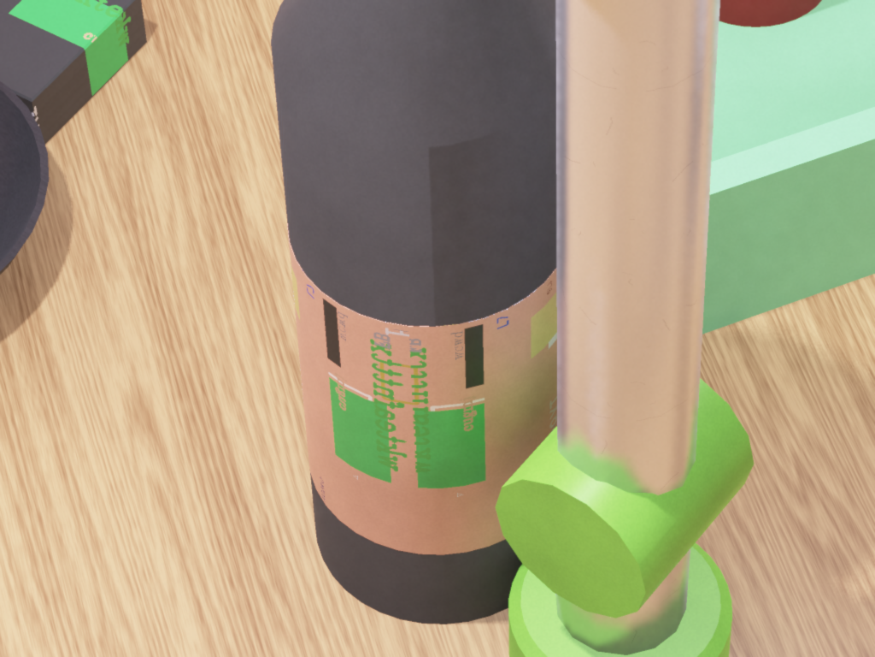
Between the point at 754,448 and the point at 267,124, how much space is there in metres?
0.24

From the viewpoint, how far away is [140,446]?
3.473 feet

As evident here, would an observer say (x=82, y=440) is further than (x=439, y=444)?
Yes

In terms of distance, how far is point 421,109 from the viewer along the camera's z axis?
0.82m

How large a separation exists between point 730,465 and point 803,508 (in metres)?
0.13

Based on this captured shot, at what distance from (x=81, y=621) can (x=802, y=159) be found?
0.30 metres

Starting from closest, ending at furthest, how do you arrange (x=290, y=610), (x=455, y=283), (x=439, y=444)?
(x=455, y=283) < (x=439, y=444) < (x=290, y=610)

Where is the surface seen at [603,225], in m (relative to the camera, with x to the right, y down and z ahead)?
(0.045, -0.028, 0.803)

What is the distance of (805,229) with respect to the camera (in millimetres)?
1066

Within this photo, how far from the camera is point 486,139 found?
83.2 centimetres

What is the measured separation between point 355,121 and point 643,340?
0.334ft

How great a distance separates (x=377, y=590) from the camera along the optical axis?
3.282ft

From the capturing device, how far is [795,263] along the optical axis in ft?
3.54

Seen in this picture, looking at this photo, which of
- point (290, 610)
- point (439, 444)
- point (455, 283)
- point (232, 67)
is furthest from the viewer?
point (232, 67)

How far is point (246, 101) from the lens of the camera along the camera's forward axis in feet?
3.84

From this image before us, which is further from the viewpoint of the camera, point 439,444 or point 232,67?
point 232,67

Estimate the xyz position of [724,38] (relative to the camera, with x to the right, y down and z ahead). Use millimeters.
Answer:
(114, -115, 1182)

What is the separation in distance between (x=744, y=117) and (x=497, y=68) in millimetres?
342

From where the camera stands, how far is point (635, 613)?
3.075ft

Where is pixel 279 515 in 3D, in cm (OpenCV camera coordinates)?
(-5.5, 6.5, 103.7)

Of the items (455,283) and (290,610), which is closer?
(455,283)

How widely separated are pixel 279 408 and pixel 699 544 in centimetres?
16.0

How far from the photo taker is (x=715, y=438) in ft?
2.98
